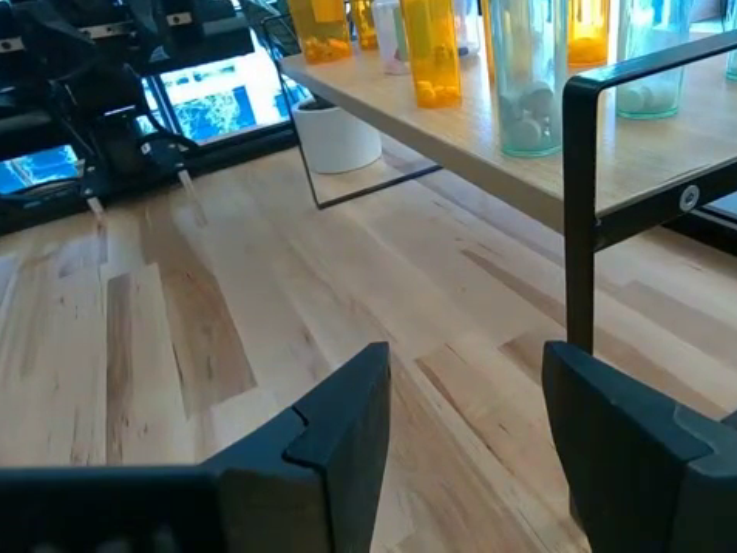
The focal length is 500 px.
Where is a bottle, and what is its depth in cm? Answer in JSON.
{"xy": [436, 74], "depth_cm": 23.0}
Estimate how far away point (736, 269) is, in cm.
33.7
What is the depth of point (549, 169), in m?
0.162
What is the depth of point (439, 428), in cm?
26.0
